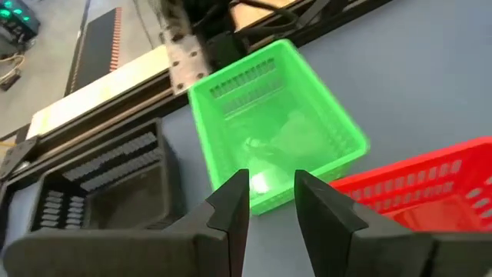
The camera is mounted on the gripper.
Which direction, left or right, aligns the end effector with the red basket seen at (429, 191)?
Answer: I'd say right.
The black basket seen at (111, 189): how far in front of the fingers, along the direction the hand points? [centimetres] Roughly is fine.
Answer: That'd be 16 centimetres.
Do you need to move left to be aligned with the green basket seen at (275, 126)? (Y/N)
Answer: N
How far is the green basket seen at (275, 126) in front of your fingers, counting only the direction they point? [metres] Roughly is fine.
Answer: 0.16 metres or so.
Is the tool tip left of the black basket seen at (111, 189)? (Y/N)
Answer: N
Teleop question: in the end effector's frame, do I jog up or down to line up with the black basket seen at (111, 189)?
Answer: In the gripper frame, the vertical direction toward the black basket seen at (111, 189) is down.
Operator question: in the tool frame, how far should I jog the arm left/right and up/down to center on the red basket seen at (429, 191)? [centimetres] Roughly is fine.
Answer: The in-plane displacement from the gripper axis to the red basket seen at (429, 191) amounts to 12 centimetres to the right and 4 centimetres down.
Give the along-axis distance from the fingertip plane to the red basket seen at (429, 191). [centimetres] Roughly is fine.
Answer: About 6 centimetres.
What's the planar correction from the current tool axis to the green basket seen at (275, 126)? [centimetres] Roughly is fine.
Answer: The gripper should go 2 centimetres to the right and 2 centimetres down.
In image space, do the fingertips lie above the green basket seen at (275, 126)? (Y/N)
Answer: N.
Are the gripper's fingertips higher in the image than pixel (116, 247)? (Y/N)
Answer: Y.
